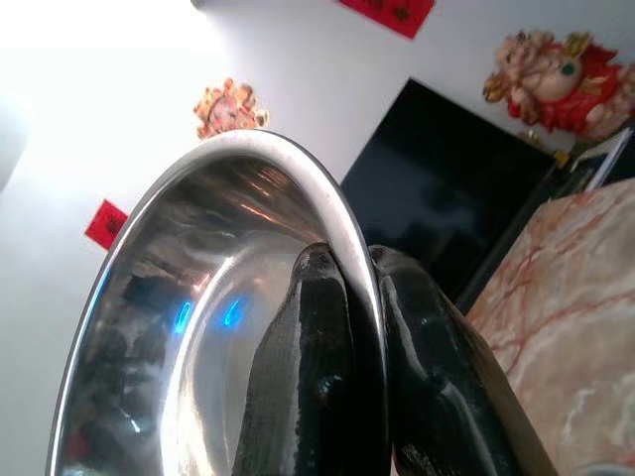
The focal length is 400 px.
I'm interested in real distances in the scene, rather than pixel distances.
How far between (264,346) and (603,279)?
569 mm

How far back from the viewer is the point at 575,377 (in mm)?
439

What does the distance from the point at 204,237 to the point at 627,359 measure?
42.4cm

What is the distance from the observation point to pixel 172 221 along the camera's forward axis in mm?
170

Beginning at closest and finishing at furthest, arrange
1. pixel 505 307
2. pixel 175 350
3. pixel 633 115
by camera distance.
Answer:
1. pixel 175 350
2. pixel 505 307
3. pixel 633 115

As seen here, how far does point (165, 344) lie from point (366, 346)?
0.484 ft

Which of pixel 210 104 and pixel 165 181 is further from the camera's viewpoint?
pixel 210 104

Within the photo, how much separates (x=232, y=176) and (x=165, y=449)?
0.408 ft

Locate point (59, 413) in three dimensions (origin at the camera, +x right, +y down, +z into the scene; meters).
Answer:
(-0.111, 0.077, 0.170)

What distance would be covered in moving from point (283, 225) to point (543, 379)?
1.608ft

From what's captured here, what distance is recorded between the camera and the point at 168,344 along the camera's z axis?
189mm

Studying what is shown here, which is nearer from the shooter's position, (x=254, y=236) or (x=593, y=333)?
(x=254, y=236)

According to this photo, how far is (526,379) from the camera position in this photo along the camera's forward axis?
0.529 metres

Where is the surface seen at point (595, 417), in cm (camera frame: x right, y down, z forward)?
(26.4, 17.5, 37.9)

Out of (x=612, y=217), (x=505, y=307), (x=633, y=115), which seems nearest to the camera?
(x=612, y=217)

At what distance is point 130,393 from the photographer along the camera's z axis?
0.590 feet

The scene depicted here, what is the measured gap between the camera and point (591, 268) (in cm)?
54.3

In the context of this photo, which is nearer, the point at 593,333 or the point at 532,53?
the point at 593,333

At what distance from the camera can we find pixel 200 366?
7.20 inches

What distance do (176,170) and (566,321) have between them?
1.801ft

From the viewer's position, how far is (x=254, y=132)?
0.118 m

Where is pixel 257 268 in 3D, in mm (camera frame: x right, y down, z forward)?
(-25, 15, 169)

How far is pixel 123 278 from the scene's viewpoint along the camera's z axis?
0.593 ft
